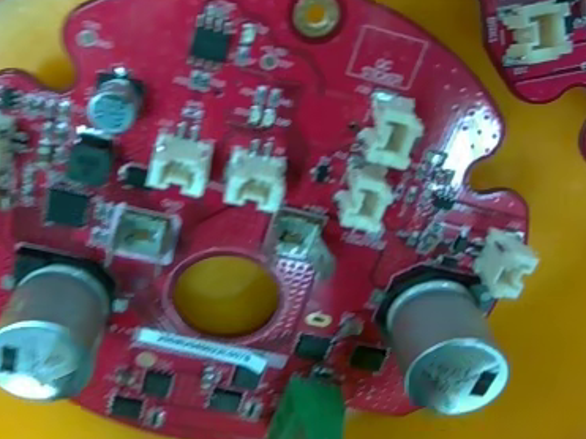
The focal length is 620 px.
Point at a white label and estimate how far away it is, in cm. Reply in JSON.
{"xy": [250, 359], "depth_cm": 11.3}
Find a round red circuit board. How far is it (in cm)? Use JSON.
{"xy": [321, 103], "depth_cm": 8.9}
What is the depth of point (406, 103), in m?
0.087
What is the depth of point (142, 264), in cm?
10.3
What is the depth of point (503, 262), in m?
0.096
